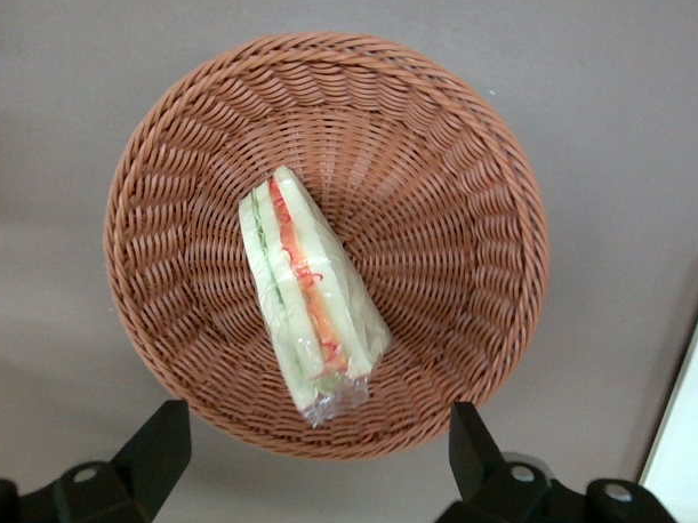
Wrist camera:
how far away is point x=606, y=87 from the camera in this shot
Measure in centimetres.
29.8
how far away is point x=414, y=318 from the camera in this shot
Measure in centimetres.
34.2
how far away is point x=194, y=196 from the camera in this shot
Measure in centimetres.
32.9
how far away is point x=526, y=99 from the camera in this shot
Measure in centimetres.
30.4
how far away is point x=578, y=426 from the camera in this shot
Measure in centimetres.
37.2
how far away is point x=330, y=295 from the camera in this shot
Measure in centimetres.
24.9
